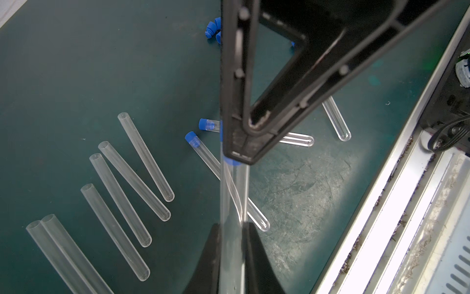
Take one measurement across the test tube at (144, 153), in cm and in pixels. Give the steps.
Physical size ~ 15.7 cm
Edges: (121, 112), (171, 200)
Size in pixels = sqrt((171 - 121)**2 + (200 - 112)**2) = 101 px
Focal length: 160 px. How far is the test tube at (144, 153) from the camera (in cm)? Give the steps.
Distance = focal length * physical size / size in pixels = 160 * 15.7 / 101 = 24.9 cm
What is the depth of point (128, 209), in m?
0.230
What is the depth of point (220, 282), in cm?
6.1
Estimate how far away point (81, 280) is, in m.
0.218
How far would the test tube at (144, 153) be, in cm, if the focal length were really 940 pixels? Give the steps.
Distance = focal length * physical size / size in pixels = 940 * 15.7 / 101 = 146.1 cm
